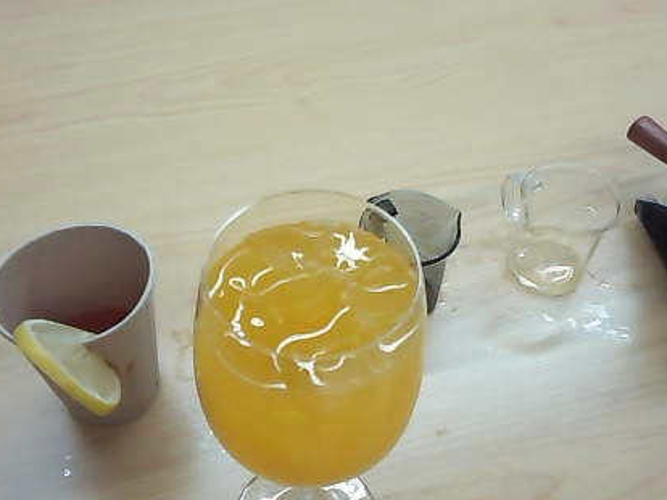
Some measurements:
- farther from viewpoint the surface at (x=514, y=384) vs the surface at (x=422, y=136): The surface at (x=422, y=136)
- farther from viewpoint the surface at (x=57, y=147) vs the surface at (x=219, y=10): The surface at (x=219, y=10)
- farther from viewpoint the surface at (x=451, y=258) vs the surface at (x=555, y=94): The surface at (x=555, y=94)
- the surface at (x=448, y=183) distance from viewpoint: 0.528 m
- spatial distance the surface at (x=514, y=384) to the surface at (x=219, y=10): 0.433 m
